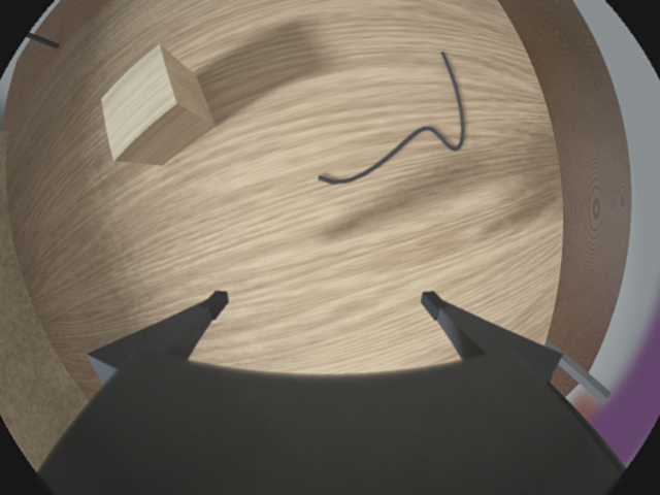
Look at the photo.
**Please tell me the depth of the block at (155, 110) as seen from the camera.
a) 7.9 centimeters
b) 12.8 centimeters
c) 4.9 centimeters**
a

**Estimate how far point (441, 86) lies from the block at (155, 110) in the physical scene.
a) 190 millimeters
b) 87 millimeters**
a

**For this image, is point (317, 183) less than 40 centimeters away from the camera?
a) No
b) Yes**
b

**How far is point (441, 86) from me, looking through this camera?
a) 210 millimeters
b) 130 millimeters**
b

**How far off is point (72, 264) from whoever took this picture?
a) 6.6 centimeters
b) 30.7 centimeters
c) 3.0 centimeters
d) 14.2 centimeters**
d

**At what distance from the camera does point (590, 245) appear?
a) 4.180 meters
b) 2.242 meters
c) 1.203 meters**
c

